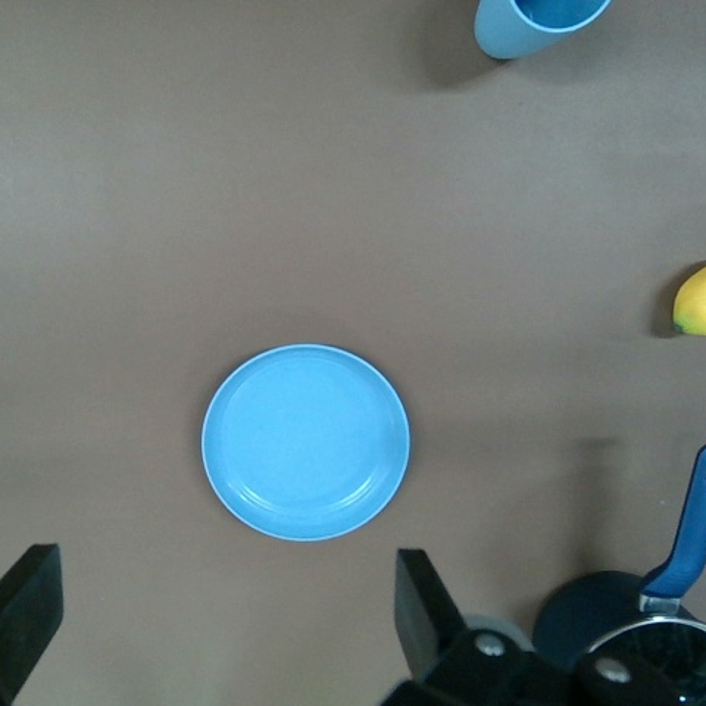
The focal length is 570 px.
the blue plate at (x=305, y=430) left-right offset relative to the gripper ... right 4.8cm
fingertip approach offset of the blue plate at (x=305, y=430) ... 39.0cm
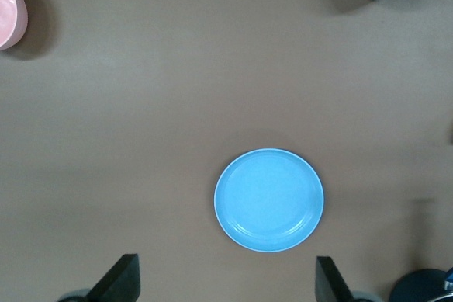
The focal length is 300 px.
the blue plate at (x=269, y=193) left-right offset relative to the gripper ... right 5.0cm
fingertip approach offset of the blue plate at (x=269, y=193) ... 39.0cm
